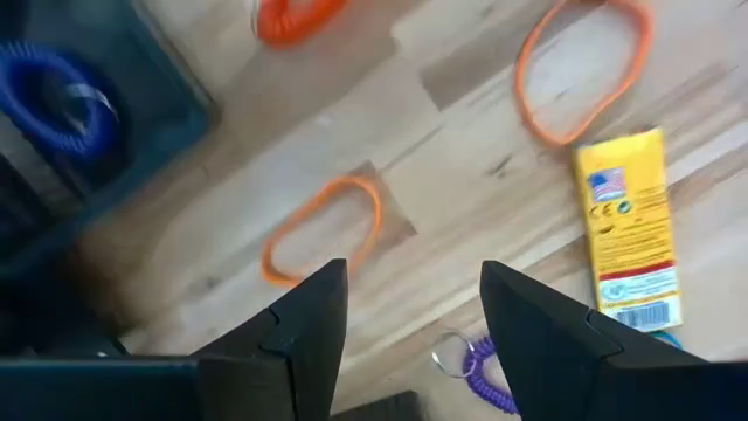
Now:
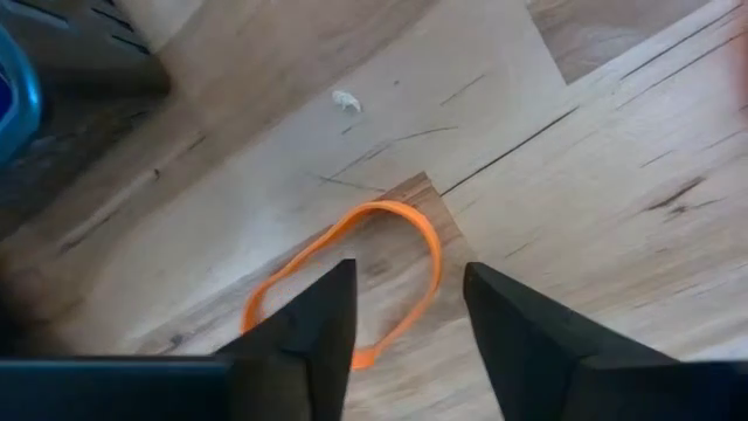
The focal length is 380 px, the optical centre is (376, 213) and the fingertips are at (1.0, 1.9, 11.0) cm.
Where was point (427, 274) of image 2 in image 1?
[373, 221]
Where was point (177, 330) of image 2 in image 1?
[211, 276]
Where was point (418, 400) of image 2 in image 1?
[373, 308]
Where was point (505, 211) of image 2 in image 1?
[415, 180]
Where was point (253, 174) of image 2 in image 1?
[268, 168]
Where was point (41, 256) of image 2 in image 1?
[114, 230]
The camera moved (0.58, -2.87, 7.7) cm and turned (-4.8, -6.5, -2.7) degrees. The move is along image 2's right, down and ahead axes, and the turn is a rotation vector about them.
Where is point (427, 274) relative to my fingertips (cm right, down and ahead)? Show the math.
Same point in image 1: (373, 221)
Lens distortion: small
Corrected for the turn = (373, 221) rotated by (4.8, 6.5, 2.7) degrees = (417, 190)
Parallax in y = 190 − 274 = -84 px
Pixels from centre = 190 − 213 = -23 px
Depth = (focal length × move down − pixels from centre × move ahead) / parallax = (380 × (-2.87) − (-23) × 7.7) / (-84) = (-1090.6 − (-177.1)) / (-84) = -913.5 / (-84) = 10.9 cm
Right of the camera = (x − centre x) × depth / focal length = (427 − 376) × 10.9 / 380 = 1.5 cm
Down from the camera = (y − centre y) × depth / focal length = (274 − 213) × 10.9 / 380 = 1.7 cm
From the fingertips = (right, down, depth) − fingertips = (1.5, 1.7, 10.9) − (1.0, 1.9, 11.0) = (0.5, -0.2, -0.1) cm
Would closing now pinch that exact spot? yes
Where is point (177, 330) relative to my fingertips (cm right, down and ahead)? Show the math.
Same point in image 1: (211, 276)
Lens distortion: small
Corrected for the turn = (211, 276) rotated by (4.8, 6.5, 2.7) degrees = (259, 235)
Parallax in y = 235 − 330 = -95 px
Pixels from centre = 235 − 213 = 22 px
Depth = (focal length × move down − pixels from centre × move ahead) / parallax = (380 × (-2.87) − 22 × 7.7) / (-95) = (-1090.6 − 169.4) / (-95) = -1260 / (-95) = 13.3 cm
Right of the camera = (x − centre x) × depth / focal length = (177 − 376) × 13.3 / 380 = -7.0 cm
Down from the camera = (y − centre y) × depth / focal length = (330 − 213) × 13.3 / 380 = 4.1 cm
From the fingertips = (right, down, depth) − fingertips = (-7.0, 4.1, 13.3) − (1.0, 1.9, 11.0) = (-8.0, 2.2, 2.3) cm
Would closing now pinch that exact spot? no
